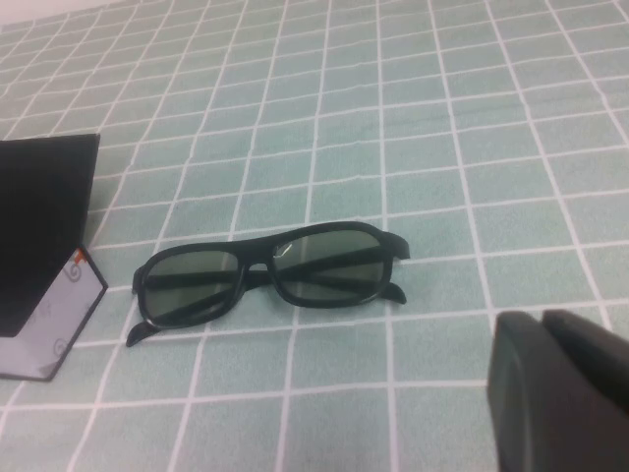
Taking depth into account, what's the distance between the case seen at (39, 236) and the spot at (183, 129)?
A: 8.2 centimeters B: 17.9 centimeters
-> B
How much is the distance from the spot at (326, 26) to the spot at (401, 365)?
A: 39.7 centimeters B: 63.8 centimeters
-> A
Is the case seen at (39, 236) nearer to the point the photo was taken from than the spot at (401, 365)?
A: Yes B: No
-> B
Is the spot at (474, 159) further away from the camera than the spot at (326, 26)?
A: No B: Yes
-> A
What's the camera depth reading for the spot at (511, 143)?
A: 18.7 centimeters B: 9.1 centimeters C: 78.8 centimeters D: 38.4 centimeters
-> D
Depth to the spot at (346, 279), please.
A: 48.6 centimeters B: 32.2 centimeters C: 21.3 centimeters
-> B
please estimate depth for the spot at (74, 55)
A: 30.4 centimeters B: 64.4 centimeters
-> B
